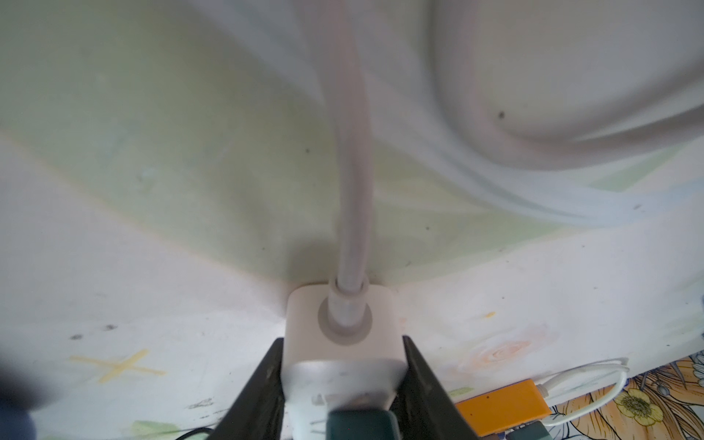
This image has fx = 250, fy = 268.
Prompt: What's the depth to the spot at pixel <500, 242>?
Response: 98 millimetres.

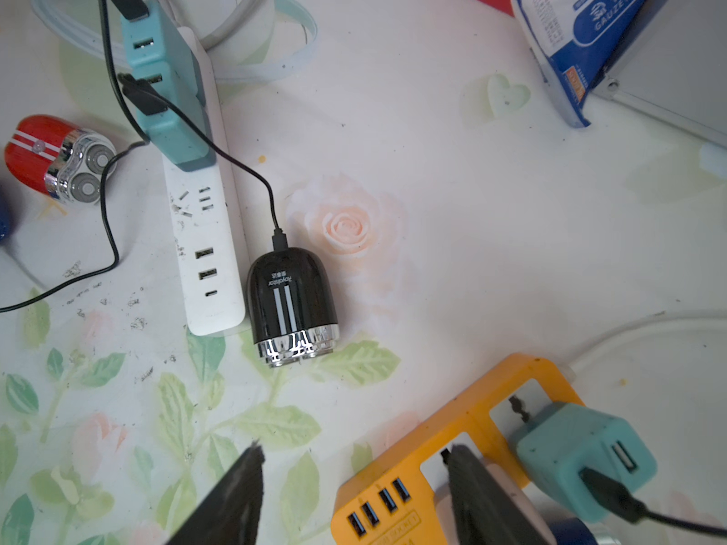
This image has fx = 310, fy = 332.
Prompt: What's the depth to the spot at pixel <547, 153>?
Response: 237 millimetres.

